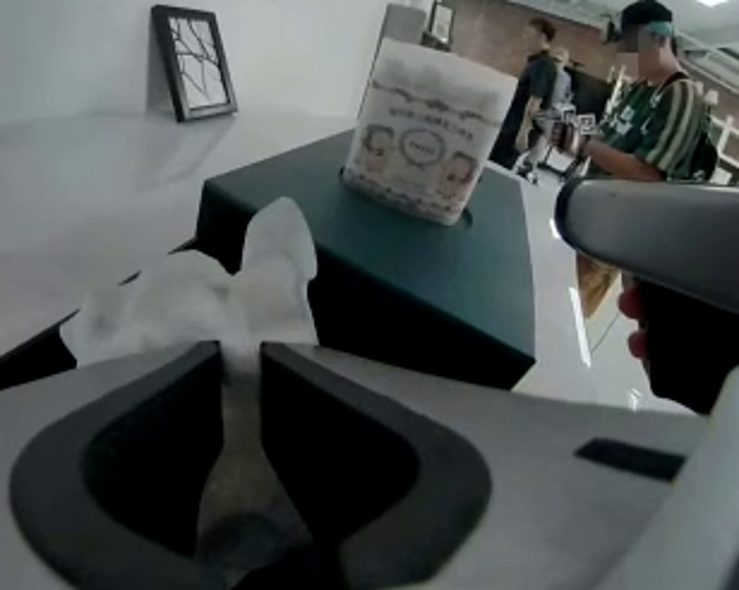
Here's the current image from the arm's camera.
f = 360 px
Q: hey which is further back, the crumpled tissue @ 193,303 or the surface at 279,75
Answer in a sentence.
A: The surface at 279,75 is the farther one.
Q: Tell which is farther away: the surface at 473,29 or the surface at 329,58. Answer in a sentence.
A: The surface at 473,29 is more distant.
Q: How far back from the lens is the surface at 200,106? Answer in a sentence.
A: That's 0.380 m.
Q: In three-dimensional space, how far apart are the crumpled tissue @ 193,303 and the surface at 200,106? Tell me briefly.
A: ~0.394 m
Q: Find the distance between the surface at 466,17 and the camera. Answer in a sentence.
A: It's 4.867 m away.
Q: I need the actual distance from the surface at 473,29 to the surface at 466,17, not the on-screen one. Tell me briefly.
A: Around 0.232 m.
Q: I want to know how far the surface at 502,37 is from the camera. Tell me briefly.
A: Depth: 4.892 m.
